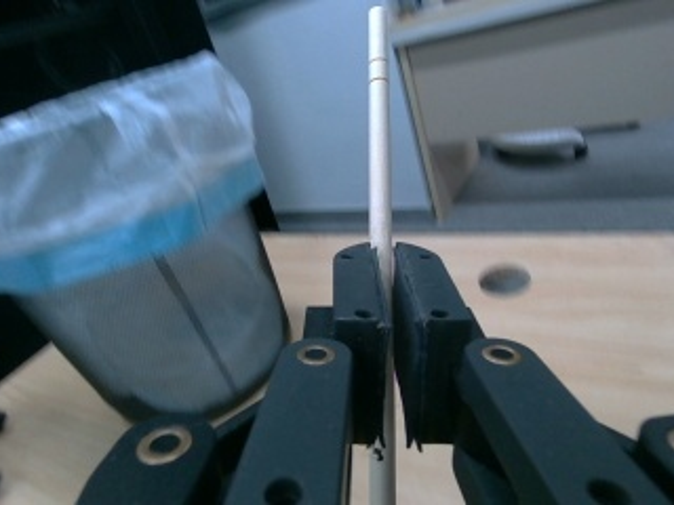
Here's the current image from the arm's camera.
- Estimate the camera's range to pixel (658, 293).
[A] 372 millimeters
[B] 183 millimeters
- A
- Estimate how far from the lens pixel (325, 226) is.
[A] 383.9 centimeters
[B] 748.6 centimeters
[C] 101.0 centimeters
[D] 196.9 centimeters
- D
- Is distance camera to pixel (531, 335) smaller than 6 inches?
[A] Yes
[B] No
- B
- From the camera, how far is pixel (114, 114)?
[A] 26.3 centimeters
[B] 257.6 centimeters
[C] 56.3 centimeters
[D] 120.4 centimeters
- A
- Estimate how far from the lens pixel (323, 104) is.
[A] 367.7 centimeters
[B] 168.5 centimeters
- B
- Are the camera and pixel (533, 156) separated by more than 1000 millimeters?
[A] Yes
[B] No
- A
